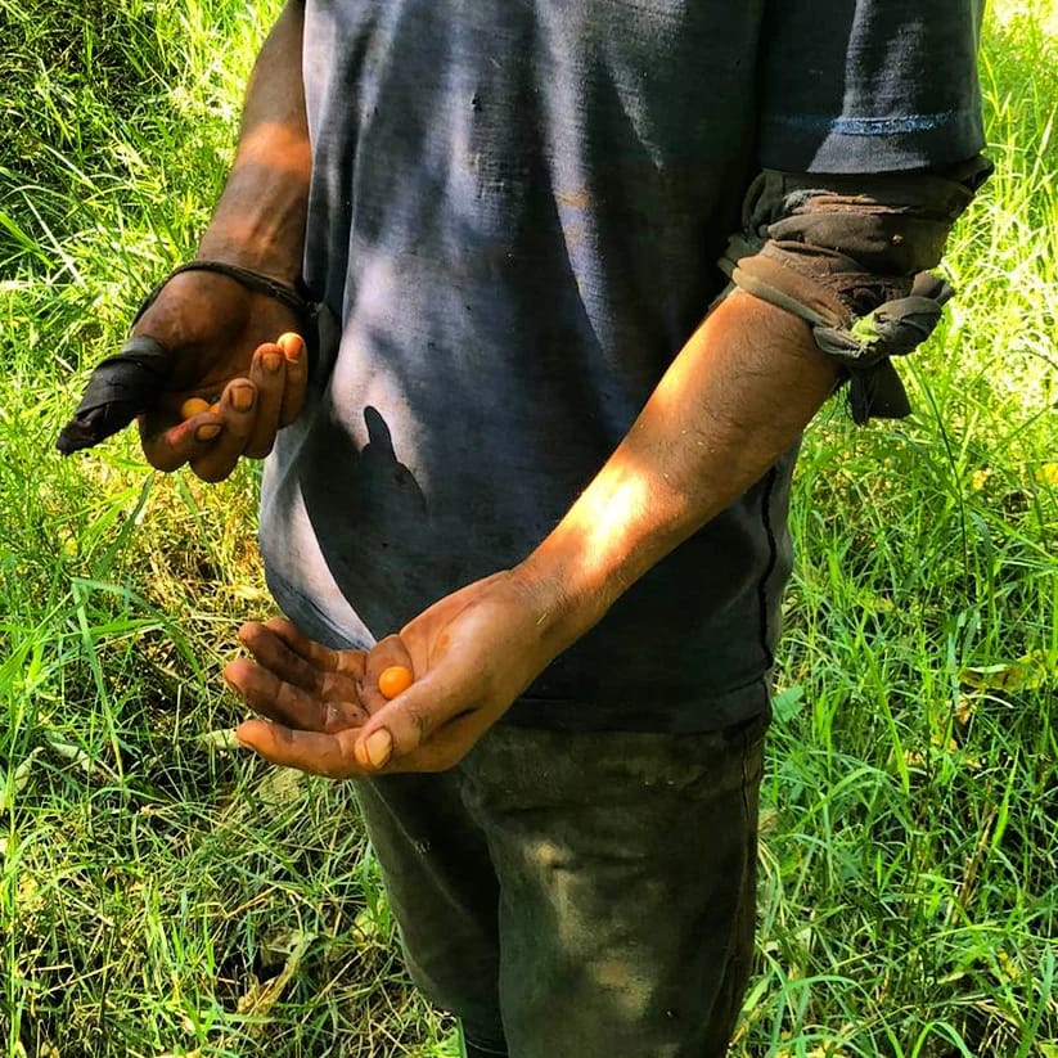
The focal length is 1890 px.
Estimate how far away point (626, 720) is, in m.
1.128
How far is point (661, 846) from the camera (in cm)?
116.1
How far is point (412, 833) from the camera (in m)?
1.301
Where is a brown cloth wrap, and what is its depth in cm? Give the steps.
Location: (854, 264)
Edges: (825, 174), (903, 415)
Size in the image = √((903 - 825)² + (415 - 174)²) = 253 px
Actual size ≈ 13.1 cm
Distance from the camera = focal length × actual size / size in the image = 1890 × 13.1 / 253 = 97.9 cm
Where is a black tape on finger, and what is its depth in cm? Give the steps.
Location: (117, 394)
Edges: (62, 453), (162, 345)
Size in the image = √((162 - 62)² + (453 - 345)²) = 147 px
Actual size ≈ 8.8 cm
Distance from the camera = focal length × actual size / size in the image = 1890 × 8.8 / 147 = 113.1 cm
